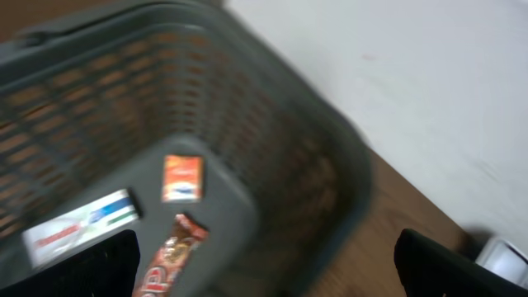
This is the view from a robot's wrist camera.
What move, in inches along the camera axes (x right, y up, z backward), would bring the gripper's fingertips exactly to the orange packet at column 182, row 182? (-5.2, -0.8, -13.0)
